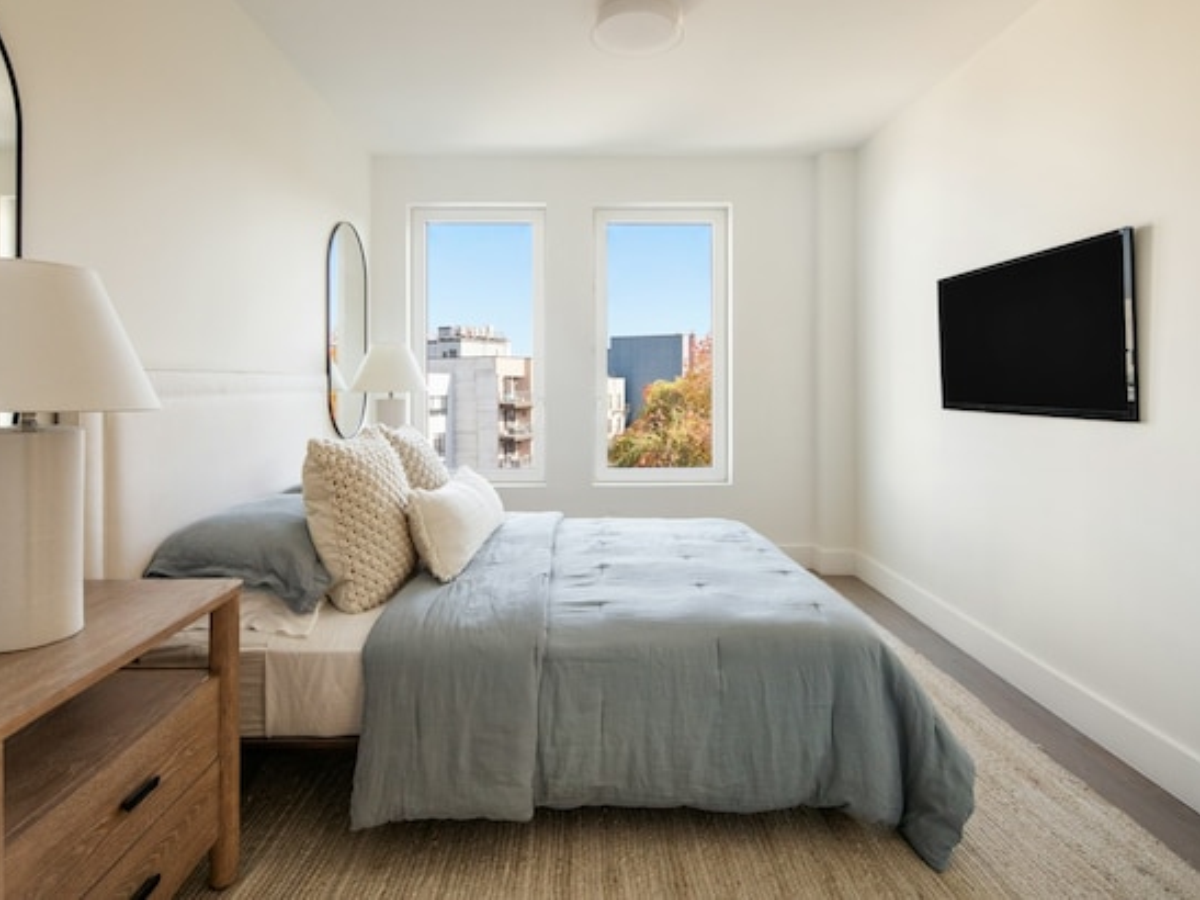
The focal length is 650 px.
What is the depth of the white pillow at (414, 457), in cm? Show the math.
Endpoints: (383, 425), (430, 490)
True span ≈ 31.3 cm
Apparent span = sqrt((430 - 383)^2 + (490 - 425)^2) = 80 px
Distance = focal length * true span / apparent span = 650 * 31.3 / 80 = 254.3 cm
